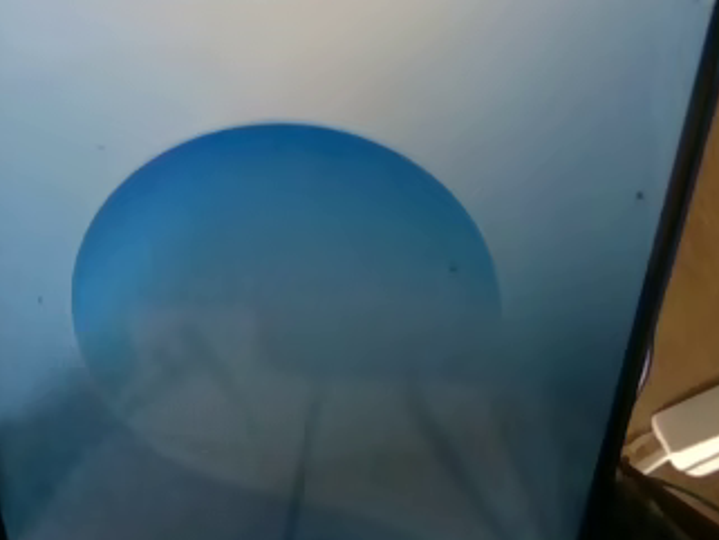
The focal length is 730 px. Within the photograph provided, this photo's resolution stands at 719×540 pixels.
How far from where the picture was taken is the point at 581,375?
80 mm

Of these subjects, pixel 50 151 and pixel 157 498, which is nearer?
pixel 50 151

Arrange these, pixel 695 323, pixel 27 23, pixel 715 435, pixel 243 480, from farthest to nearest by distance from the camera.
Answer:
1. pixel 715 435
2. pixel 695 323
3. pixel 243 480
4. pixel 27 23

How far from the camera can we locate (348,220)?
0.070m

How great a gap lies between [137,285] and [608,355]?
0.049m

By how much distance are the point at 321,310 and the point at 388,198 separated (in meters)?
0.014

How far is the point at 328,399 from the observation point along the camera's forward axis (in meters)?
0.080

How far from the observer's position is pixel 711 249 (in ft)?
1.016

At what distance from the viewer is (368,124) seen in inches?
2.56

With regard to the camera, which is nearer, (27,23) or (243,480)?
(27,23)

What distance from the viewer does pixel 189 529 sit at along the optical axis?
3.47 inches

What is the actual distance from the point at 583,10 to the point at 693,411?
406mm

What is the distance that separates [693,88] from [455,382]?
0.037 meters

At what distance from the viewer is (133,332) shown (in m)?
0.075

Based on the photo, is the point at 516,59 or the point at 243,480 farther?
the point at 243,480

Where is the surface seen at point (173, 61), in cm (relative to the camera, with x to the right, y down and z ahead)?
(-1.6, -1.8, 6.1)

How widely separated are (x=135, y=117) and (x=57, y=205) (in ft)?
0.040

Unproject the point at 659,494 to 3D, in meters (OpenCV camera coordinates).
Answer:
(0.035, 0.026, 0.088)

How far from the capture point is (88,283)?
0.072 m

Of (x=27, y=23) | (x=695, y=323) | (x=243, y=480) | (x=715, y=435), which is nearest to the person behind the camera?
(x=27, y=23)

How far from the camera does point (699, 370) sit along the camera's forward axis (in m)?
0.396

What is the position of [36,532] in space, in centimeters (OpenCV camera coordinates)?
(-3.9, 3.2, 8.7)

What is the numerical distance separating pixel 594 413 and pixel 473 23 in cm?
4.5
